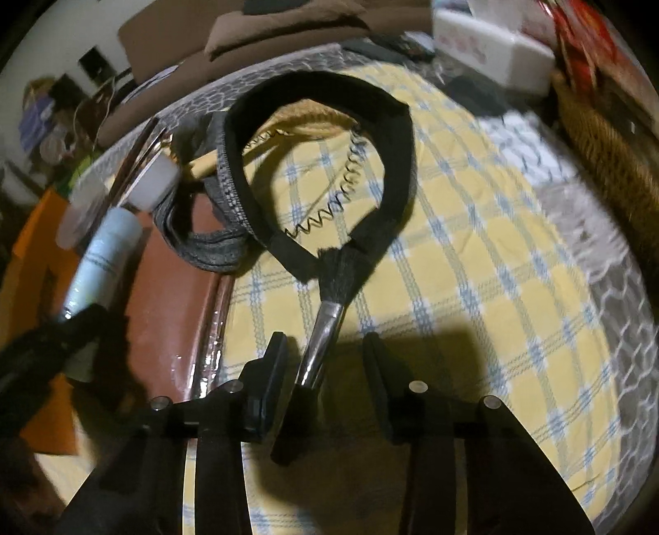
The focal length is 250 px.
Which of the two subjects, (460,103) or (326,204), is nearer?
(326,204)

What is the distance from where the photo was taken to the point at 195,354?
12.5 centimetres

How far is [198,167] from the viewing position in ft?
0.576

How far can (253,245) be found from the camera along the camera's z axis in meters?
0.160

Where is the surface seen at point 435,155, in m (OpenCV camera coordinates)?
(0.086, -0.090, 0.166)

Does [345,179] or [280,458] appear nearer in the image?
[280,458]

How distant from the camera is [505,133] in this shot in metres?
0.172

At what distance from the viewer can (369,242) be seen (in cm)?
13.3

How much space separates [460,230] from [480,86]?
0.759ft

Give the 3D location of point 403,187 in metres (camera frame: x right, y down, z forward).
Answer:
(0.045, -0.048, 0.132)

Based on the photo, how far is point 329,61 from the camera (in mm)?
303

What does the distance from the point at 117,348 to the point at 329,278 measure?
0.498ft

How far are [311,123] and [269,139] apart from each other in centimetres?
4.6

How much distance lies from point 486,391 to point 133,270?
235mm

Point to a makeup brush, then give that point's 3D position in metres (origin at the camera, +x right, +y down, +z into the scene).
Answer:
[325, 325], at (0.001, 0.026, 0.125)

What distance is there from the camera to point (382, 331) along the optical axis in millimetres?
126

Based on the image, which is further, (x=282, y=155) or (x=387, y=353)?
(x=282, y=155)

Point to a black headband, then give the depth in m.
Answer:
(396,124), 0.146 m

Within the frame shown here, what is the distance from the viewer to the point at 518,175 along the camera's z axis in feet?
0.486
